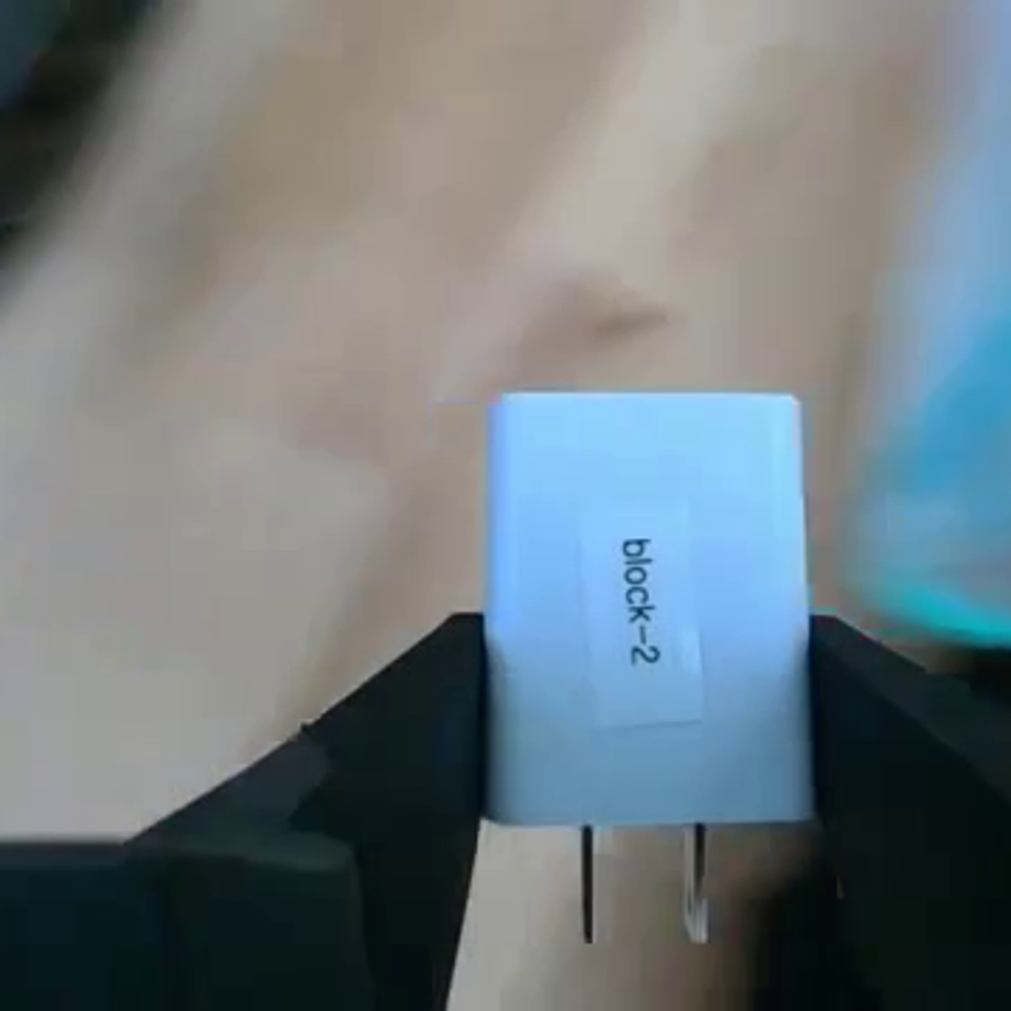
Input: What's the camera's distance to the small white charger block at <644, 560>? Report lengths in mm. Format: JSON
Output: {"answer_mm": 98}
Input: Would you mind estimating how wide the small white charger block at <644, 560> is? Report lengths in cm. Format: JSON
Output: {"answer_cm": 3.5}
